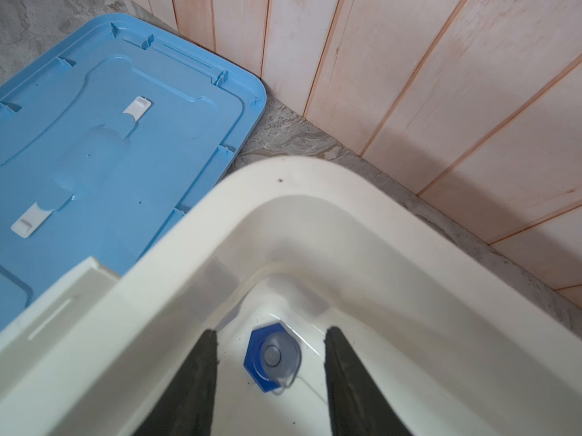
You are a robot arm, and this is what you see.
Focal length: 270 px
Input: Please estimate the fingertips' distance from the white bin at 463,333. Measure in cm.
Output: 6.1 cm
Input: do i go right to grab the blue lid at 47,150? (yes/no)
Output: no
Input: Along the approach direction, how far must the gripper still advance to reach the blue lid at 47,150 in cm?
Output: 19.4 cm
